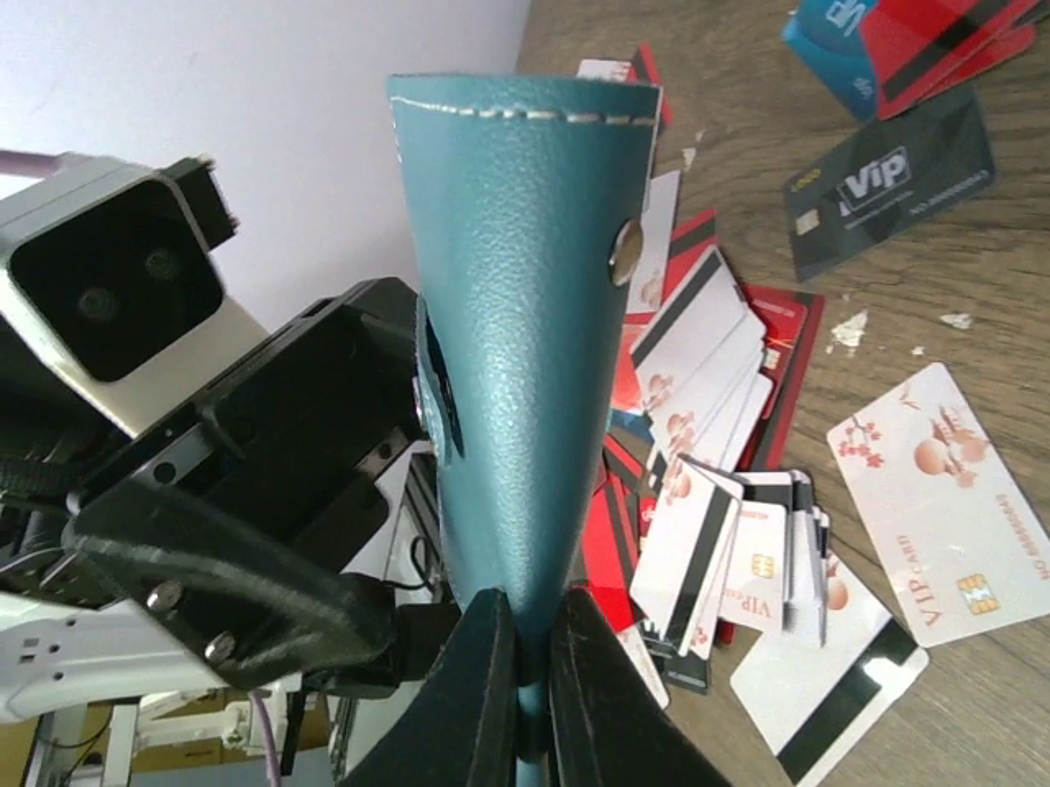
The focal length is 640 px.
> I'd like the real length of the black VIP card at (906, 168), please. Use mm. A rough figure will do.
83 millimeters
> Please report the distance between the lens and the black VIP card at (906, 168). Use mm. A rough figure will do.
245 millimeters
